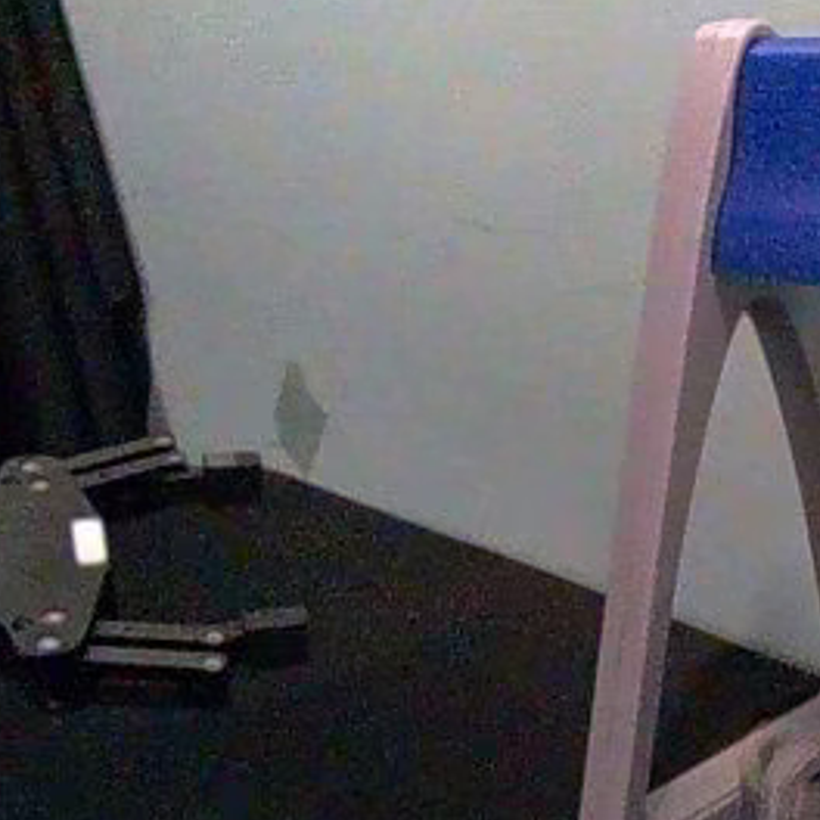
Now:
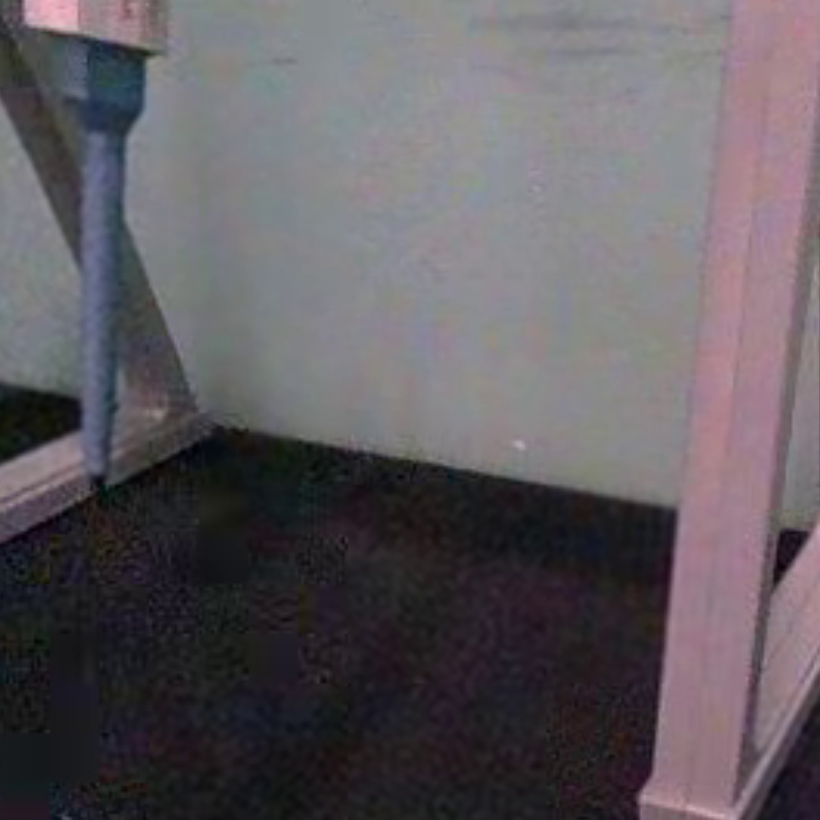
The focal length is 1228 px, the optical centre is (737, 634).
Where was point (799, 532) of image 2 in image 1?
out of view
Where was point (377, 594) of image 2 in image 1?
out of view
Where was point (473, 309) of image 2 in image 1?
out of view
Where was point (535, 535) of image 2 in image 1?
out of view
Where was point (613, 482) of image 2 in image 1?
out of view
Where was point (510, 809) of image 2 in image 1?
out of view
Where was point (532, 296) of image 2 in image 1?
out of view
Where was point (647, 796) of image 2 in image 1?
out of view
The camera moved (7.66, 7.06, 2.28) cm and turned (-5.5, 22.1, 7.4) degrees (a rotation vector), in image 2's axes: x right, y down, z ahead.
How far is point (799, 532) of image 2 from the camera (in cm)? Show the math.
Same point in image 1: out of view, so can't triangulate
Depth ≈ 44.0 cm
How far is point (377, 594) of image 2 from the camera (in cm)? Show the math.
Same point in image 1: out of view, so can't triangulate
Depth ≈ 38.9 cm
